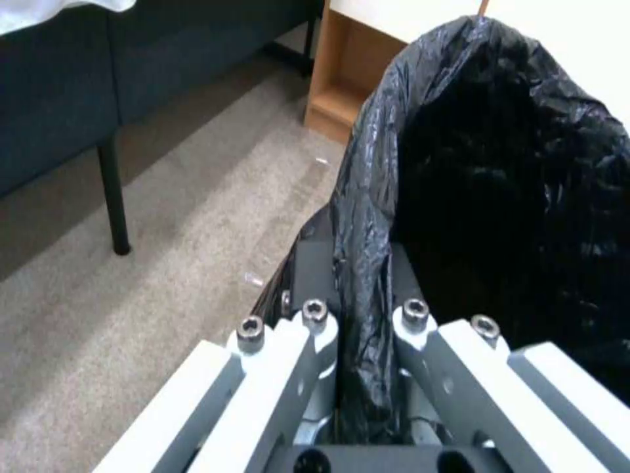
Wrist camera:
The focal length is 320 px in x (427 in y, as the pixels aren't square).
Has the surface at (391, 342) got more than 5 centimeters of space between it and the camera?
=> Yes.
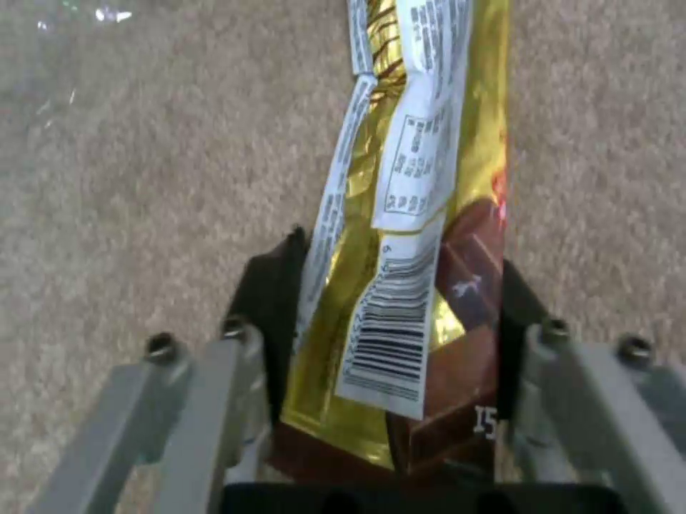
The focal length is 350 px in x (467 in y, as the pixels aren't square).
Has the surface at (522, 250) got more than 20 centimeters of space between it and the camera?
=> No.
